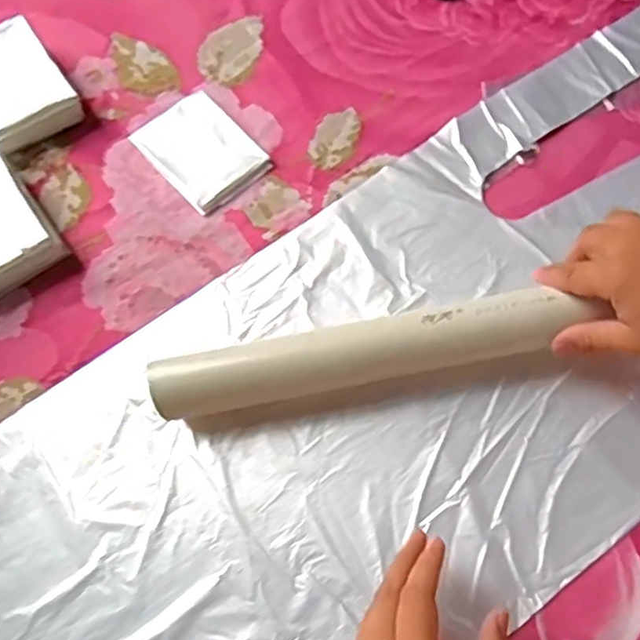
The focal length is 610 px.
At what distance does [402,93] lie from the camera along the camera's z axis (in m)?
0.487

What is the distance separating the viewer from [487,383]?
1.280 ft

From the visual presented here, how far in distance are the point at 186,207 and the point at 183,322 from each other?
0.285 feet

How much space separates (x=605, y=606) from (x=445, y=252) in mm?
259

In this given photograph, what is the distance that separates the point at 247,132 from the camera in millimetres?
501

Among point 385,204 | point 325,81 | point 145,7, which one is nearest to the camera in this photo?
point 385,204

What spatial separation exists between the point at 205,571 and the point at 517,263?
285mm

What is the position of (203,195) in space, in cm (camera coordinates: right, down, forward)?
(-7.1, -8.1, 48.6)

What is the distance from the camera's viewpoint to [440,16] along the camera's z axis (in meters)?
0.513

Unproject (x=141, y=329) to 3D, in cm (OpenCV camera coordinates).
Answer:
(-11.0, 1.2, 45.9)

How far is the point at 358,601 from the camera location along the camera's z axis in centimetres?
35.1

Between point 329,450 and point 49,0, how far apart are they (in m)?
0.421

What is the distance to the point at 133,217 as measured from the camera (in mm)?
491

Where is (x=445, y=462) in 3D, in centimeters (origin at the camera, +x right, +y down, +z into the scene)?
(8.2, 9.2, 37.3)

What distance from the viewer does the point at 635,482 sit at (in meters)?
0.339

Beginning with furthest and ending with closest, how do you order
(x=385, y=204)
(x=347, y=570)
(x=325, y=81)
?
1. (x=325, y=81)
2. (x=385, y=204)
3. (x=347, y=570)

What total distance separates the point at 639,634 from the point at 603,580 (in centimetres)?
3.7

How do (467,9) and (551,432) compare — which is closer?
(551,432)

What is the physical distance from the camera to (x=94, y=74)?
547 millimetres

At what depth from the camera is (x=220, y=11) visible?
0.548m

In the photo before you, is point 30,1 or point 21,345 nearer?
point 21,345

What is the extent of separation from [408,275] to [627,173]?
17.5 centimetres

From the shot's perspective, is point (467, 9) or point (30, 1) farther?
point (30, 1)
